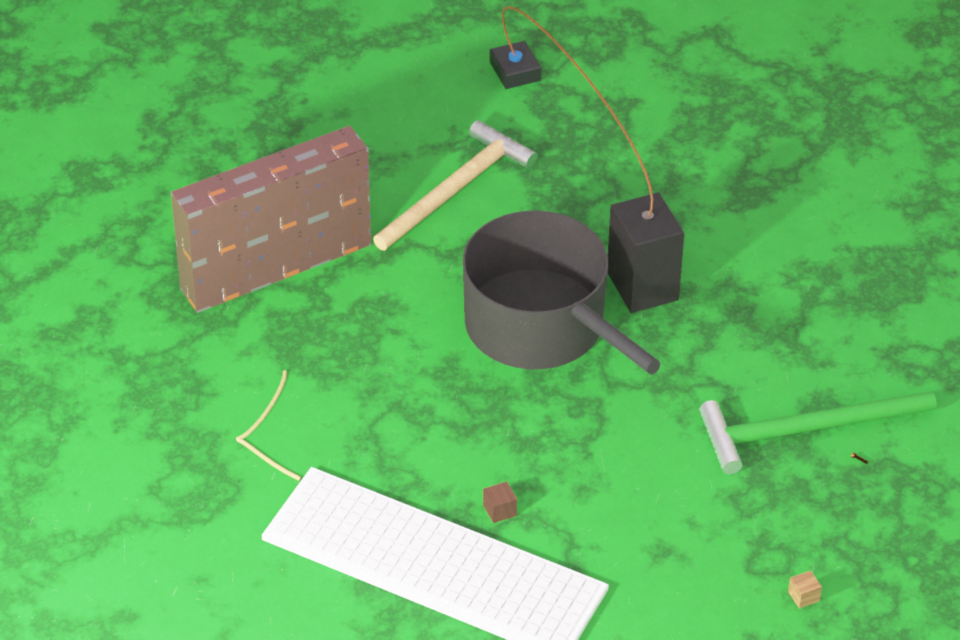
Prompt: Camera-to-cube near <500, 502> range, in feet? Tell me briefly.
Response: Roughly 11.8ft.

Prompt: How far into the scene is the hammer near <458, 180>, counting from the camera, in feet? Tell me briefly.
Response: About 13.2ft.

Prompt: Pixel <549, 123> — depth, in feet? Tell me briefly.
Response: Approximately 13.6ft.

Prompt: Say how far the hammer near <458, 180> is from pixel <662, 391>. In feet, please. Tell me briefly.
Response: They're about 1.6ft apart.

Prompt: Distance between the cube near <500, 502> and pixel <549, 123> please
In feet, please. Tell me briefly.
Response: Looks like 2.6ft.

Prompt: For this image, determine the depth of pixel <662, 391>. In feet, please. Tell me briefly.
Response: 12.4ft from the camera.

